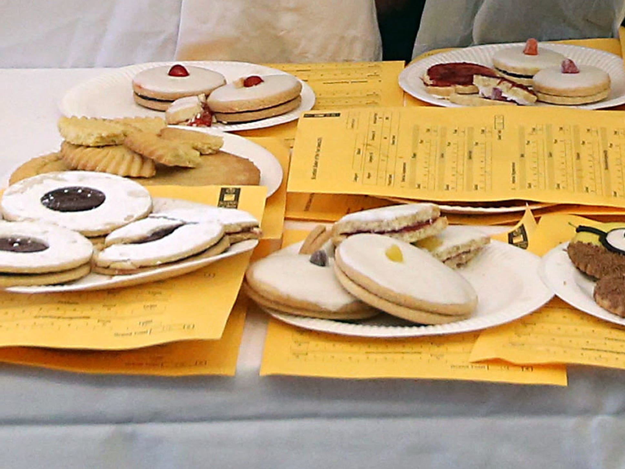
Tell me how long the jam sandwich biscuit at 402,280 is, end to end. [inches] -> About 3.7 inches.
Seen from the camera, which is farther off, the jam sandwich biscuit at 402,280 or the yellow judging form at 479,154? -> The yellow judging form.
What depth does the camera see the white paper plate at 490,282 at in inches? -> About 34.5 inches.
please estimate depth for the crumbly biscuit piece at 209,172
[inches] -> About 40.7 inches.
